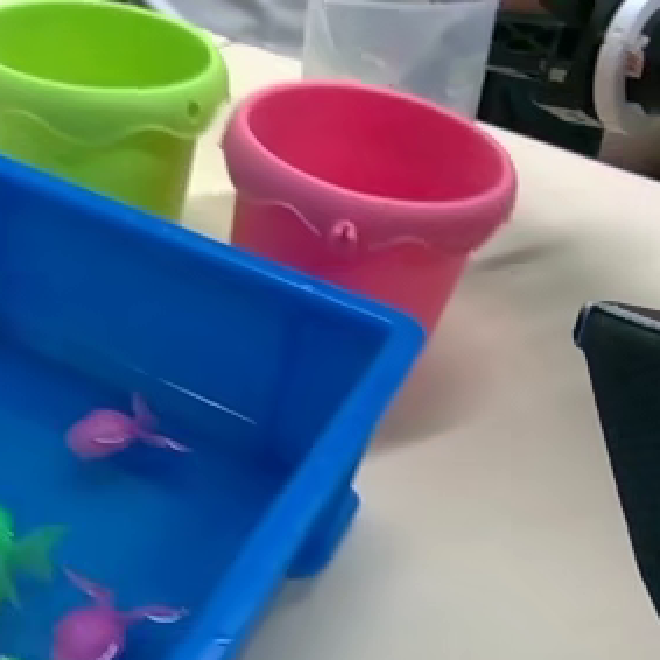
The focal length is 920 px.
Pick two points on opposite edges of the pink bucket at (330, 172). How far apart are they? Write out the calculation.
Actual span: about 10.0 cm
Edges: (229, 128), (483, 240)
Span in the image = sqrt((483 - 229)^2 + (240 - 128)^2) = 278 px
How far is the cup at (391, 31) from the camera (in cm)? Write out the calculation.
Actual span: about 9.1 cm
Edges: (306, 13), (489, 52)
Span in the image = sqrt((489 - 306)^2 + (52 - 13)^2) = 187 px
Depth = focal length * actual span / span in the image = 920 * 9.1 / 187 = 44.8 cm
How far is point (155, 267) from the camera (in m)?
0.310
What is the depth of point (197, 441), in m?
0.327
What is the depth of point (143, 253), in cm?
31.0
